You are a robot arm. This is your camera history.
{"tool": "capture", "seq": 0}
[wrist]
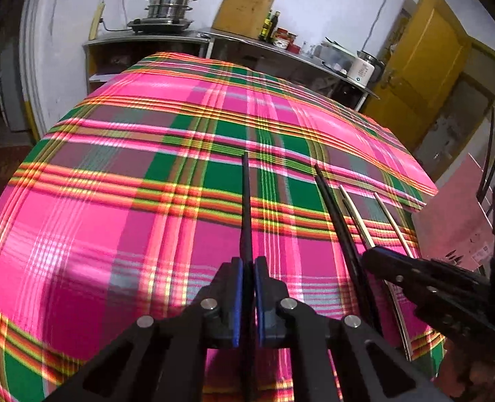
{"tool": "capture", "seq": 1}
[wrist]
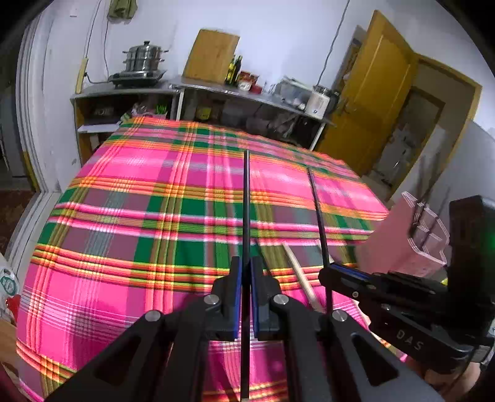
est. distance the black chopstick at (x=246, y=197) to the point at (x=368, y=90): 172.1 cm
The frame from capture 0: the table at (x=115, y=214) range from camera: 12.3 cm
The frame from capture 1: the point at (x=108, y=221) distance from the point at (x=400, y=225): 40.4 cm
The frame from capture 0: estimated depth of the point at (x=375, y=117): 129.3 cm
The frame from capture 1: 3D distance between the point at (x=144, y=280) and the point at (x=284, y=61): 171.6 cm
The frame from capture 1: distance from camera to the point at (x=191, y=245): 22.1 cm
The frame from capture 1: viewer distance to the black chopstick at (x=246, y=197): 16.8 cm
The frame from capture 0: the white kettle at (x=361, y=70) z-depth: 94.9 cm
